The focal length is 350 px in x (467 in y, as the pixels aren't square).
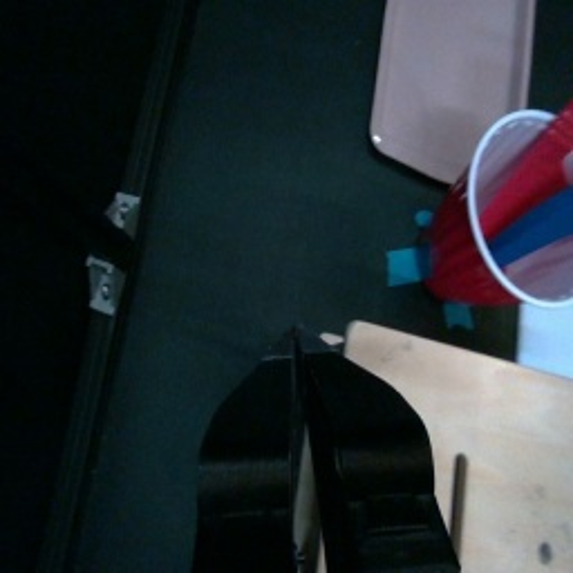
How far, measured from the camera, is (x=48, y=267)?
0.238 m

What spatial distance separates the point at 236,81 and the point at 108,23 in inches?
4.46

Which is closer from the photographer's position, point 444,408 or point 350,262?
point 444,408

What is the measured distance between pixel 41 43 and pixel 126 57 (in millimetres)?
81

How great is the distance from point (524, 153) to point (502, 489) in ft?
0.535

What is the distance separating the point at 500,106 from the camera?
343mm

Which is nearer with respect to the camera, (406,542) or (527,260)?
(406,542)

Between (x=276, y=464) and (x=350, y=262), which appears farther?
(x=350, y=262)

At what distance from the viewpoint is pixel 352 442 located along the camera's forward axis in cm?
7.3

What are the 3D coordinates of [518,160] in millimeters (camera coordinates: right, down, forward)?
(158, -68, 238)

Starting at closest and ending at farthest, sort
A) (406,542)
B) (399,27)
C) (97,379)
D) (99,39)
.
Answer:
(406,542) < (99,39) < (97,379) < (399,27)

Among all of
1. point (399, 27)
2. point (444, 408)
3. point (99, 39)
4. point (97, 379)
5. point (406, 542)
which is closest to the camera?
point (406, 542)

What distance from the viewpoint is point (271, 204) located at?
320 mm

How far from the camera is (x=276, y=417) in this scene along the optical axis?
0.270ft

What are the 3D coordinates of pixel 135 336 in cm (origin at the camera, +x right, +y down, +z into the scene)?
(-13.3, 3.0, 30.2)

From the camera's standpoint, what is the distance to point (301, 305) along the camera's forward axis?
0.314m

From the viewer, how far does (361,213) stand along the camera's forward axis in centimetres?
32.4

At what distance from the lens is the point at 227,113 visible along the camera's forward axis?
12.84 inches

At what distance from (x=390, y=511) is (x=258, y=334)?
0.244 meters

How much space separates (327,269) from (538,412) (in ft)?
0.566

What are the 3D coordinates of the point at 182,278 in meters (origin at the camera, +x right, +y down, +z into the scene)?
(-0.094, -0.009, 0.310)

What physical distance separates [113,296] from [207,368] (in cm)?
9.1

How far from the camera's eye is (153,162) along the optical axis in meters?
0.311
